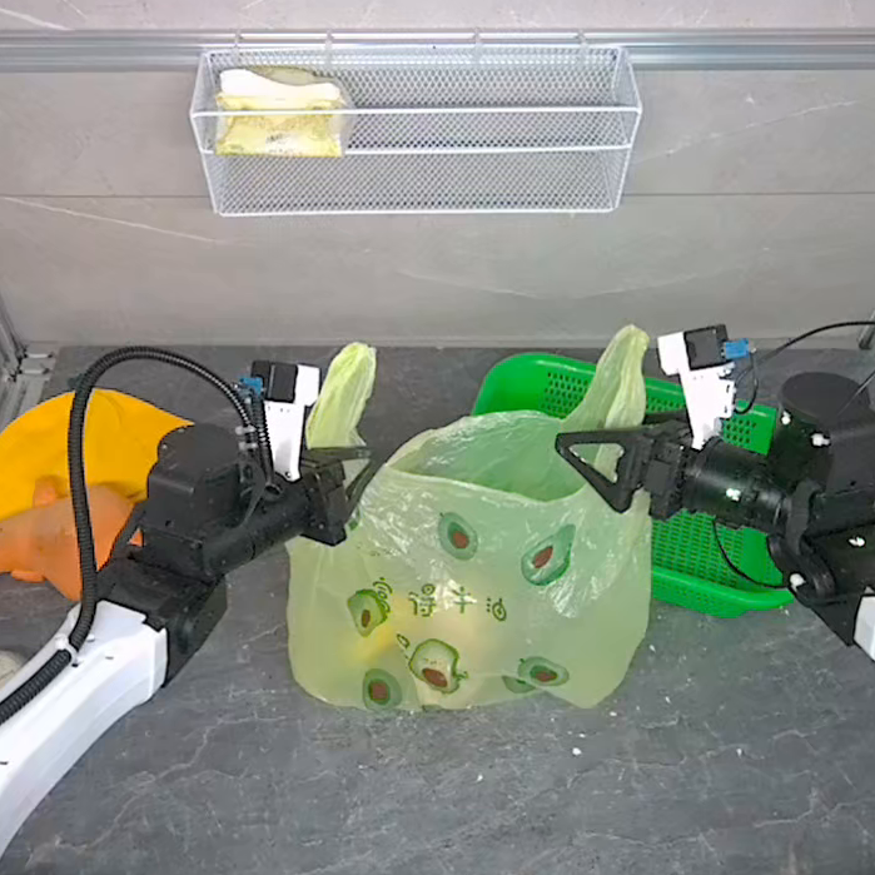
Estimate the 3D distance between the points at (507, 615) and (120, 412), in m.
0.588
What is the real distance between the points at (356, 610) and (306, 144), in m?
0.444
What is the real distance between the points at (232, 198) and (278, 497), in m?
0.416
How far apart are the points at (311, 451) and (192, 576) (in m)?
0.147
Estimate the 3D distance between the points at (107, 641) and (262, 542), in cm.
15.7
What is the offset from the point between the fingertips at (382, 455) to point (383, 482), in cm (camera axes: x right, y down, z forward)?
0.1, 2.4, -0.8
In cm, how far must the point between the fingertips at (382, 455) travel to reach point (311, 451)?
7.9
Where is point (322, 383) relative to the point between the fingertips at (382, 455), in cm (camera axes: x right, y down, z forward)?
-4.6, -5.9, -7.2
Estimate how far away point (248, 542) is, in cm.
68.5
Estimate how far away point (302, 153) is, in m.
0.886
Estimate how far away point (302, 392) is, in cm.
71.7
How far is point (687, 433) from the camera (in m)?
0.693
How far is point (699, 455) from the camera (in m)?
0.693
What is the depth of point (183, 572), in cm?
64.9
